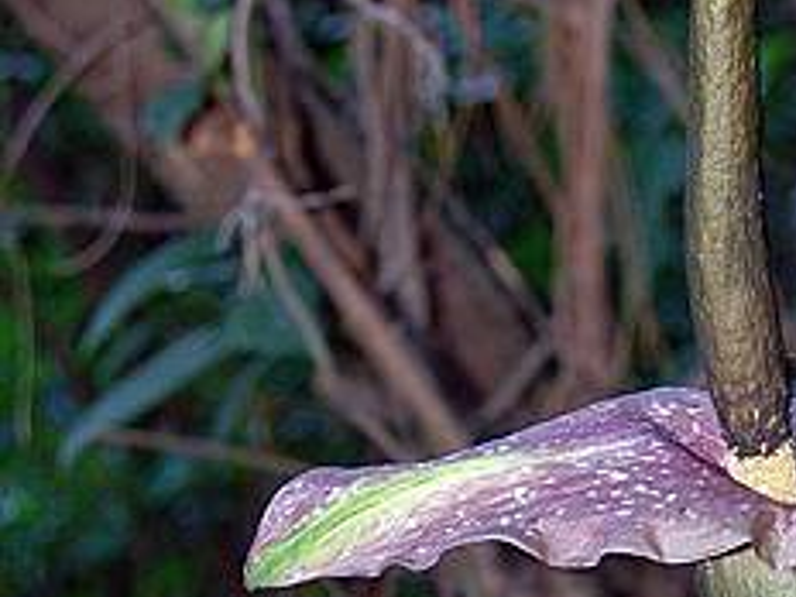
What's farther from the viewpoint: the green leaf located at (145, 385) or the konjac flower?
The green leaf
Looking at this photo, what's the depth of pixel (204, 149)?
4.4 feet
Give the depth of pixel (389, 255) relative to the camera.
4.4 feet
Compute the depth of pixel (492, 399) in camera coordinates.
4.5 feet
Depth reading at pixel (482, 358)?
4.5 feet
